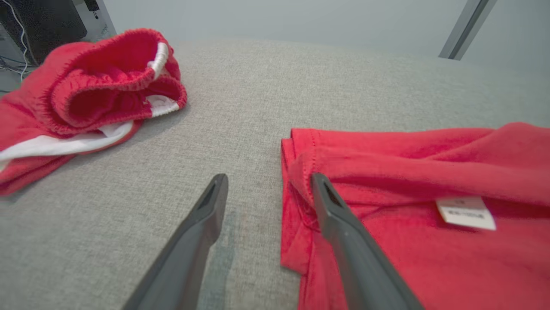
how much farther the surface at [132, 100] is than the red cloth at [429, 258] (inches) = 2.4
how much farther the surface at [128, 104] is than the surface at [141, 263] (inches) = 2.2
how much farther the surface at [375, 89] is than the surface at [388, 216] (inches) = 3.6
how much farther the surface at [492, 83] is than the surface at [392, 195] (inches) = 4.6
